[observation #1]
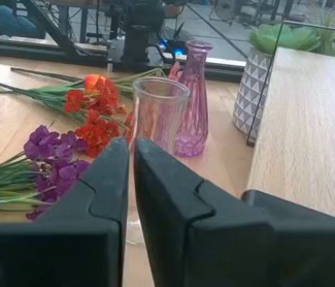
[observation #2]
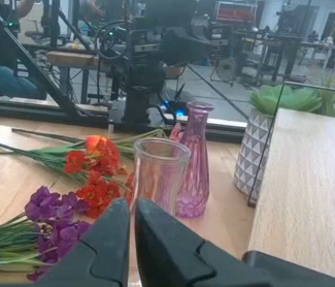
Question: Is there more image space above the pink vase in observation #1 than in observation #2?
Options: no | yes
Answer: no

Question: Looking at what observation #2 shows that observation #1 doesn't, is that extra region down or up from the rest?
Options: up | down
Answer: up

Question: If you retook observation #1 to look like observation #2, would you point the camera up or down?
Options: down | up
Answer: up

